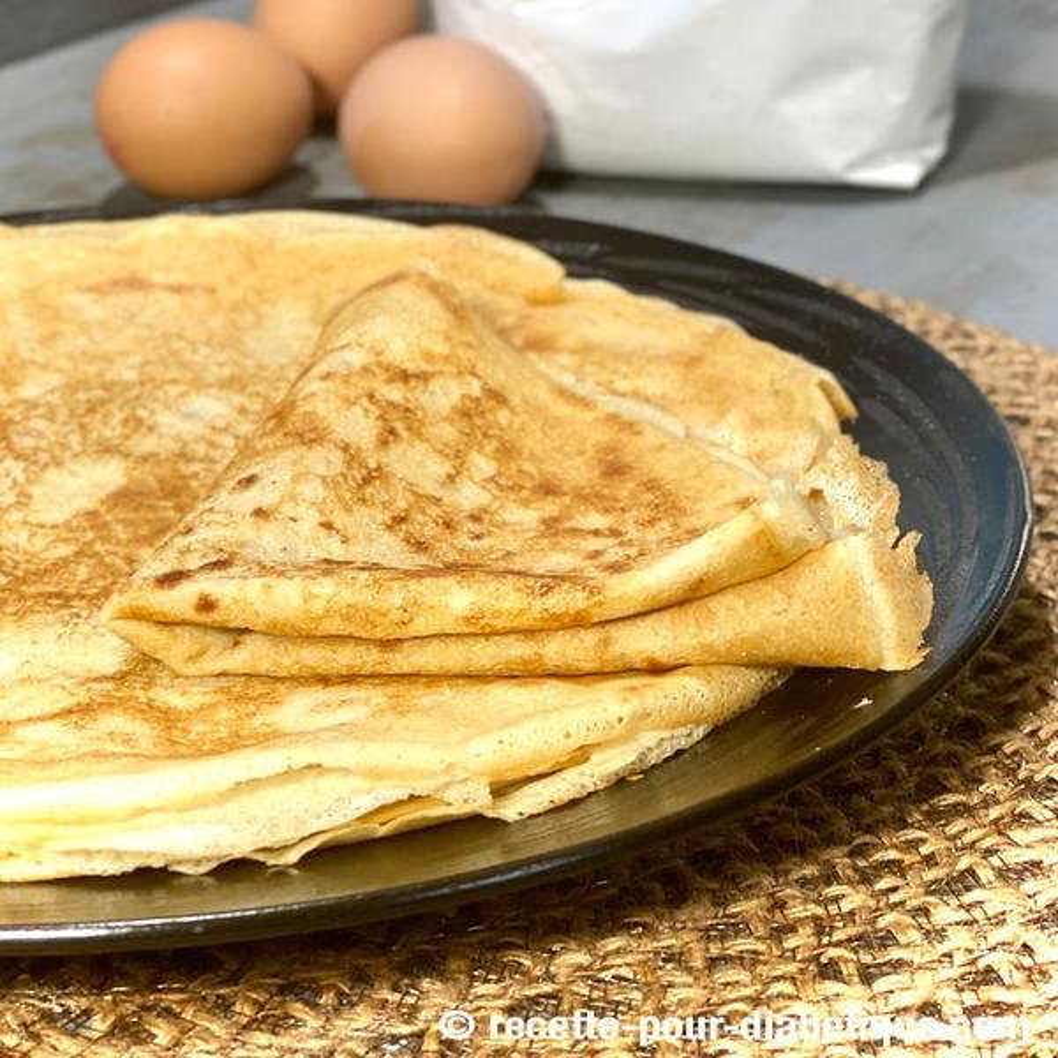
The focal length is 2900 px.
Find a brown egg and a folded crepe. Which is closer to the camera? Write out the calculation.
Brown egg: at (201, 110), depth ≈ 78.2 cm
Folded crepe: at (515, 526), depth ≈ 47.4 cm
Comparison: 47.4 < 78.2
Closer: folded crepe
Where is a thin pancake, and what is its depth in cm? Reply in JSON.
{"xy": [642, 640], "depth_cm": 43.6}
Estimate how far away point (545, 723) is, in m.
0.43
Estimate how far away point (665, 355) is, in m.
0.55
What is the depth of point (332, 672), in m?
0.44
